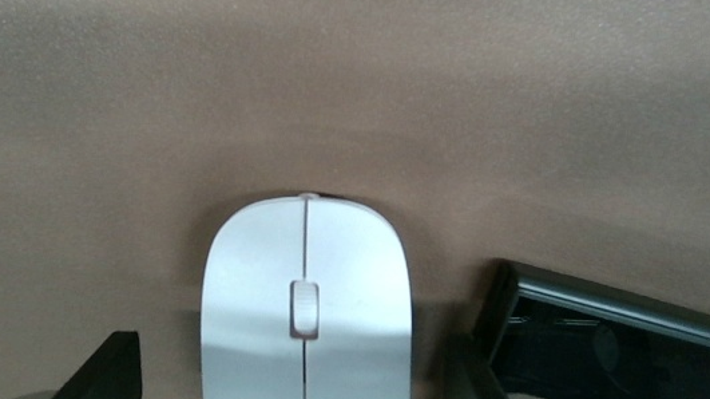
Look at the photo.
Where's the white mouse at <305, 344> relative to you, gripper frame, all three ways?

0.5 cm to the right, 1.9 cm up, 2.8 cm back

